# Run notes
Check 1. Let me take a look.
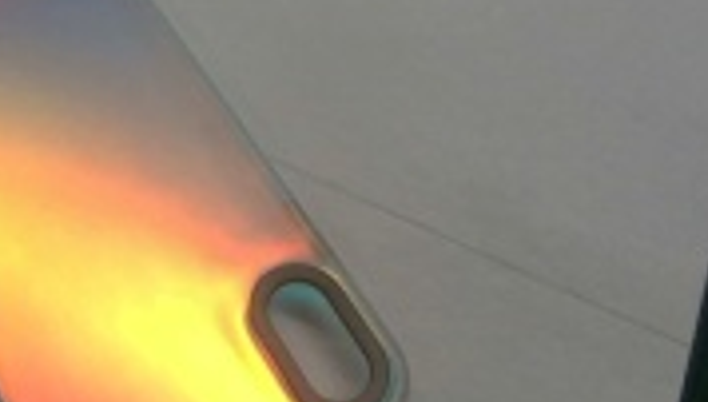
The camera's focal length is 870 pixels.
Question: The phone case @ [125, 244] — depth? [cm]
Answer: The distance from the camera to the phone case @ [125, 244] is 18.6 centimeters.

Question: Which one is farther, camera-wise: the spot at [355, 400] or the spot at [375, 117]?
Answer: Of the spot at [355, 400] and the spot at [375, 117], the camera is farther from the spot at [375, 117].

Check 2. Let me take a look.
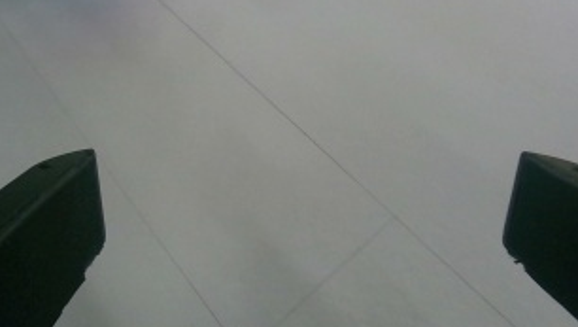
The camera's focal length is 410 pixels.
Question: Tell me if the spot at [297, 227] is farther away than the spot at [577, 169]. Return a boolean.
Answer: true

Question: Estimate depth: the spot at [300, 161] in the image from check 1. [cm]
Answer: Measured from the camera, the spot at [300, 161] in the image from check 1 is 20.1 centimeters away.

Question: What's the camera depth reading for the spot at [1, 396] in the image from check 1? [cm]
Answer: In camera coordinates, the spot at [1, 396] in the image from check 1 has a depth of 16.6 centimeters.

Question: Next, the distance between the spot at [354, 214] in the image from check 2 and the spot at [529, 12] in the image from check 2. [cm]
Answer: The real-world distance between the spot at [354, 214] in the image from check 2 and the spot at [529, 12] in the image from check 2 is approximately 18.6 centimeters.

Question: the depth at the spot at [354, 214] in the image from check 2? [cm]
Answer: The spot at [354, 214] in the image from check 2 is at a depth of 20.1 centimeters.

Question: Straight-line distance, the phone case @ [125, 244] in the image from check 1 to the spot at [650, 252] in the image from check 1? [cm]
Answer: The segment joining the phone case @ [125, 244] in the image from check 1 and the spot at [650, 252] in the image from check 1 has a length of 11.2 centimeters.

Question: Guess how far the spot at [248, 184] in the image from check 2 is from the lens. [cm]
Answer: Seen from the camera, the spot at [248, 184] in the image from check 2 lies at a depth of 20.7 centimeters.

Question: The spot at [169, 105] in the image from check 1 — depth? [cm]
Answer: The range from the camera to the spot at [169, 105] in the image from check 1 is 20.6 centimeters.

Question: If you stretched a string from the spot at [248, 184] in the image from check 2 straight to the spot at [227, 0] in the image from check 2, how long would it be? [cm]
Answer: As the crow flies, the spot at [248, 184] in the image from check 2 to the spot at [227, 0] in the image from check 2 is 13.8 centimeters.

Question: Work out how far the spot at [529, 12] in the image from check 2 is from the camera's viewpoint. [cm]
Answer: In camera coordinates, the spot at [529, 12] in the image from check 2 has a depth of 26.8 centimeters.

